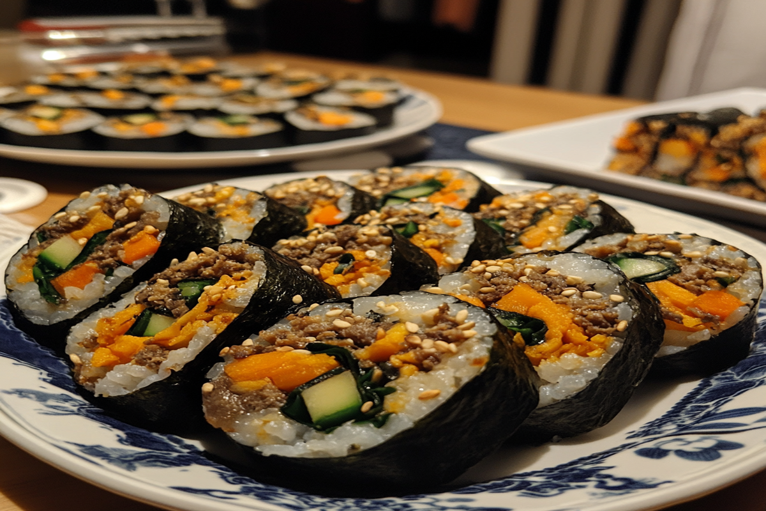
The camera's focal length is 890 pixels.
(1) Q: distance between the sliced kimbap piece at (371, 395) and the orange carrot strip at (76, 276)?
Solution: ~2.9 inches
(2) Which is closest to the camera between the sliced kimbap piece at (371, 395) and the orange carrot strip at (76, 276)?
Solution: the sliced kimbap piece
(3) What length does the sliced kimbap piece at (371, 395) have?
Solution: ~2.1 inches
